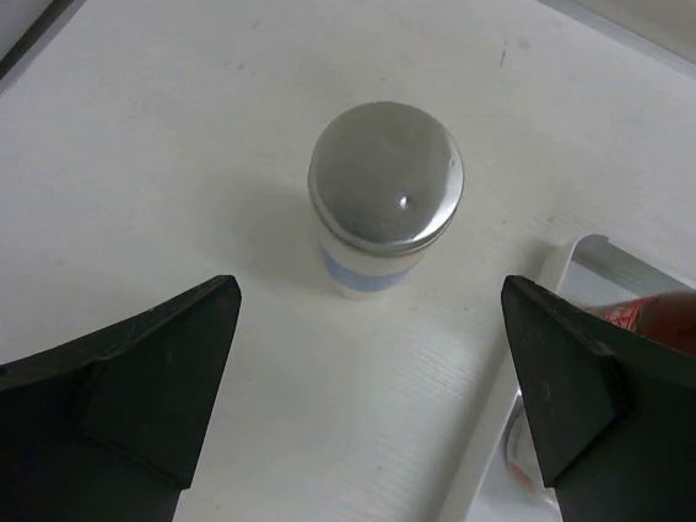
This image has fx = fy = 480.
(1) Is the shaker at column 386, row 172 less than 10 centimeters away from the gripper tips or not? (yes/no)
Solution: yes
